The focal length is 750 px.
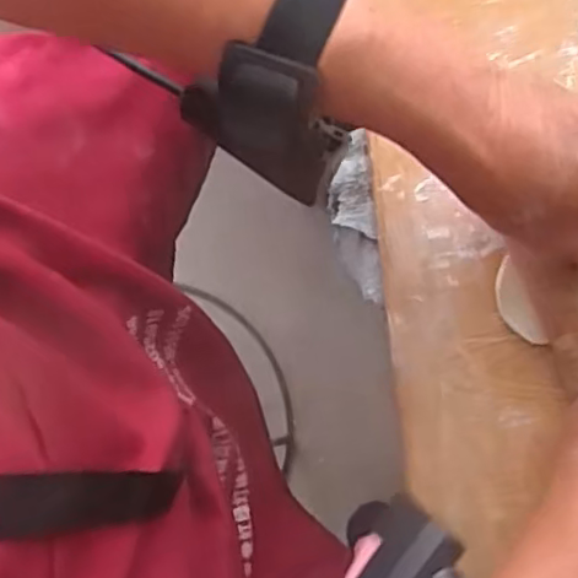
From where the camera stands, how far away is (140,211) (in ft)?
1.464

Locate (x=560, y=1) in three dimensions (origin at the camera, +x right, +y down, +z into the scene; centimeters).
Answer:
(15.0, -15.9, 39.2)

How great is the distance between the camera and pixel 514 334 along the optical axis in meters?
0.374

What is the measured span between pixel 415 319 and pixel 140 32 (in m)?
0.201

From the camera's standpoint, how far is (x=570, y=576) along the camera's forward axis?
0.272m

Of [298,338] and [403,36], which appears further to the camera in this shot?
[298,338]

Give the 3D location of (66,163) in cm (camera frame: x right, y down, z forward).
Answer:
(-12.1, -6.9, 41.1)

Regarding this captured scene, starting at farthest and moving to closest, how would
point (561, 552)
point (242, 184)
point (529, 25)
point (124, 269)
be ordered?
point (242, 184), point (124, 269), point (529, 25), point (561, 552)

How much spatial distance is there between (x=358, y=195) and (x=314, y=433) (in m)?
0.529

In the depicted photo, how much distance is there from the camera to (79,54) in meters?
0.411

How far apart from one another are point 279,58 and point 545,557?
0.204 metres

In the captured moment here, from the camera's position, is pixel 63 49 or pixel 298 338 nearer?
pixel 63 49

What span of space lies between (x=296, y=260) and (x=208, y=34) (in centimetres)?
66.3

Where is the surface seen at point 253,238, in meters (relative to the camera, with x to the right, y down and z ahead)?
(-0.043, -0.062, 0.911)

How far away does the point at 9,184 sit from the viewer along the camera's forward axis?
402mm

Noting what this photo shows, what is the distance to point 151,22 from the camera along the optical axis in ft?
0.809

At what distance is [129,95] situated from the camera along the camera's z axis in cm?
42.2

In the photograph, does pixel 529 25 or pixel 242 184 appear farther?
pixel 242 184

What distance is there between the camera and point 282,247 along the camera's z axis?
0.908 m

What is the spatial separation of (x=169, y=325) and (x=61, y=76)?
168 mm

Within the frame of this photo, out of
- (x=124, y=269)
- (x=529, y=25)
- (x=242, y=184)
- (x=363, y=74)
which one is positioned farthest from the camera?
(x=242, y=184)

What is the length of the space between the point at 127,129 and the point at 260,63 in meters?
0.190

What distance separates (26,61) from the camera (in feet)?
1.305
